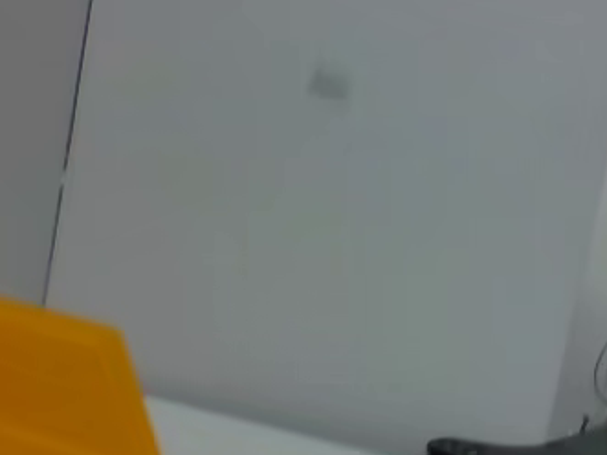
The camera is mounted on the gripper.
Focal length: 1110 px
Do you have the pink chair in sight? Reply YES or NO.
NO.
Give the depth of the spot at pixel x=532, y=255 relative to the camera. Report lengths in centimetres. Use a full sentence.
The spot at pixel x=532, y=255 lies at roughly 83.4 centimeters from the camera.
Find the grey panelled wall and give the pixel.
x=360, y=81
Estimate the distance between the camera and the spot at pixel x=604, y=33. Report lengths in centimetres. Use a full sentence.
The camera is separated from the spot at pixel x=604, y=33 by 81.8 centimeters.
